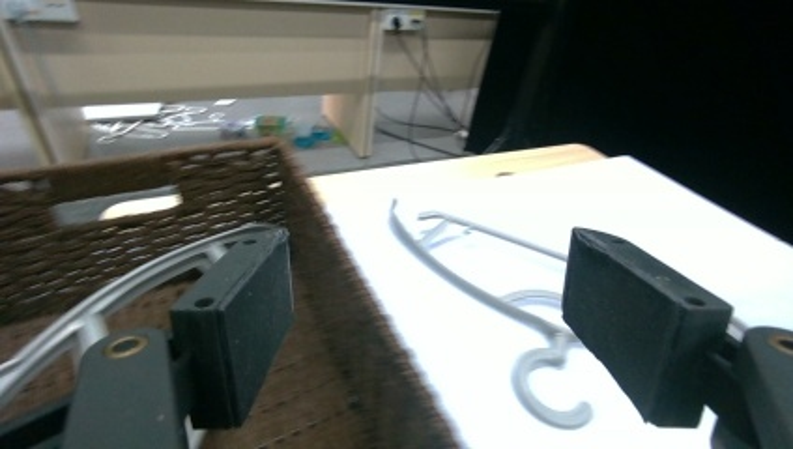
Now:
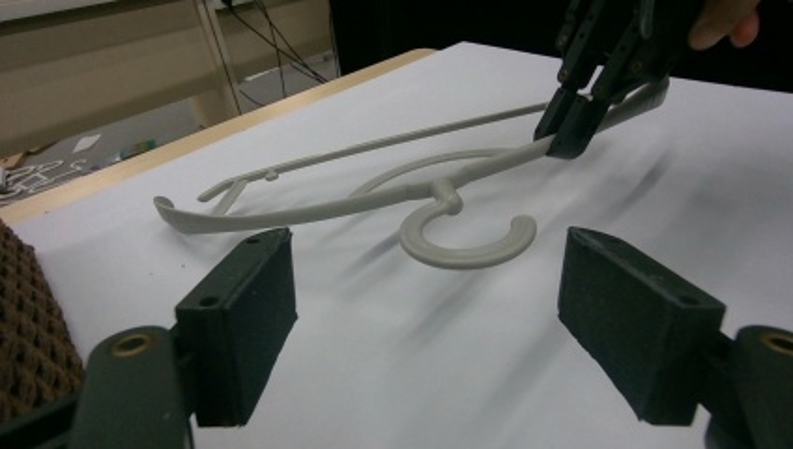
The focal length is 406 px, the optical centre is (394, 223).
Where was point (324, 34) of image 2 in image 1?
[466, 74]
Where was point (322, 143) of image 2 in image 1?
[505, 224]
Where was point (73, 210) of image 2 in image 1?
hidden
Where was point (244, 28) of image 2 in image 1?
[400, 50]
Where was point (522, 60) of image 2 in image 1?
[684, 197]
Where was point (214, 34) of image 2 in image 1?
[374, 49]
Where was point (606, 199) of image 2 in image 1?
hidden
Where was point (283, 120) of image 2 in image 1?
[469, 187]
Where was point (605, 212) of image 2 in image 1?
hidden
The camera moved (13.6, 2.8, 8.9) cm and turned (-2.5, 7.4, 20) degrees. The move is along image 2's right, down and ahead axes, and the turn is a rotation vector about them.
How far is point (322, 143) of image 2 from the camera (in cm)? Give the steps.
Same point in image 1: (505, 224)
Lens distortion: small
Corrected for the turn = (505, 224) rotated by (2.5, -7.4, -20) degrees = (442, 179)
Disparity in x = 442 - 322 = 120 px
Pixels from centre = 442 - 394 = 48 px
Depth = (focal length * move right - pixels from centre * move ahead) / disparity = (406 * 13.6 - 48 * 8.9) / 120 = (5521.6 - 427.2) / 120 = 5094.4 / 120 = 42.5 cm
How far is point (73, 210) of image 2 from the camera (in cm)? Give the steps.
Same point in image 1: hidden, so can't triangulate
Depth ≈ 35.9 cm
